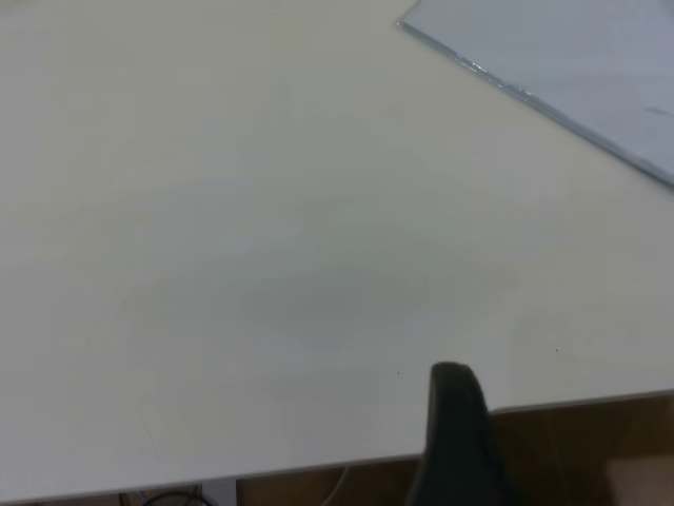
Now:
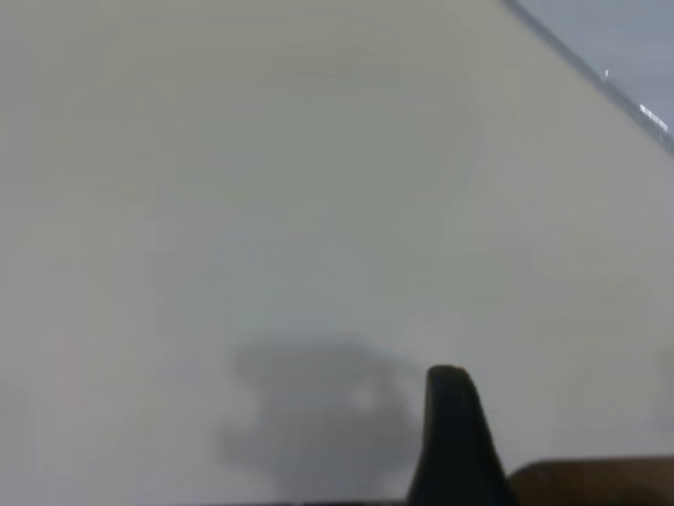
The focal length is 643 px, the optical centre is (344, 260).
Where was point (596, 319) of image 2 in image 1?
[529, 274]
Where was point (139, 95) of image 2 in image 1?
[88, 116]
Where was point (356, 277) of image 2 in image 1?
[296, 254]
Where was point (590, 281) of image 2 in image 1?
[518, 242]
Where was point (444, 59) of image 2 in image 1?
[364, 75]
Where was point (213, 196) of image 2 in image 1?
[156, 193]
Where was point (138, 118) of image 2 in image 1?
[86, 134]
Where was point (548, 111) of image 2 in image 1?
[459, 108]
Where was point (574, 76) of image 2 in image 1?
[478, 81]
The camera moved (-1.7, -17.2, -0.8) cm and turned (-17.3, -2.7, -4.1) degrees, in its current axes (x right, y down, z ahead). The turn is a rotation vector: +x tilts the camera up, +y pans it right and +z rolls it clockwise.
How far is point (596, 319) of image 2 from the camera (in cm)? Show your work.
In image 1: (529, 274)
Lens distortion: small
With the camera's turn undone = (529, 274) rotated by (17.3, 2.7, 4.1) degrees = (576, 89)
Disparity in y = 89 - 319 = -230 px
Pixels from centre = 89 - 260 = -171 px
Depth = (focal length · move down - pixels from centre · move ahead) / disparity = (643 · (-17.2) - (-171) · (-0.8)) / (-230) = (-11059.6 - 136.8) / (-230) = -11196.4 / (-230) = 48.7 cm
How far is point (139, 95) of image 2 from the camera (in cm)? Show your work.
In image 1: (88, 116)
Lens distortion: small
With the camera's turn undone = (88, 116) rotated by (17.3, 2.7, 4.1) degrees = (112, -125)
Disparity in y = -125 - 95 = -220 px
Pixels from centre = -125 - 260 = -385 px
Depth = (focal length · move down - pixels from centre · move ahead) / disparity = (643 · (-17.2) - (-385) · (-0.8)) / (-220) = (-11059.6 - 308) / (-220) = -11367.6 / (-220) = 51.7 cm
